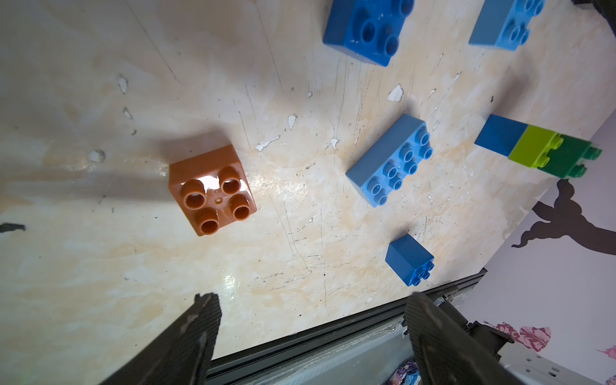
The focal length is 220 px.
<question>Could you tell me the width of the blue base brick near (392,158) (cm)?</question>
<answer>3.5 centimeters</answer>
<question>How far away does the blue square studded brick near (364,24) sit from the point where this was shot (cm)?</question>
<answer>9.2 centimeters</answer>
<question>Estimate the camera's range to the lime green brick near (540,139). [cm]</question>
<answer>18.4 centimeters</answer>
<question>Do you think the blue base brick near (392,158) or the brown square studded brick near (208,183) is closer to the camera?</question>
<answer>the brown square studded brick</answer>
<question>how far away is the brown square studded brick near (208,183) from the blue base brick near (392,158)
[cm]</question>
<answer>11.9 centimeters</answer>
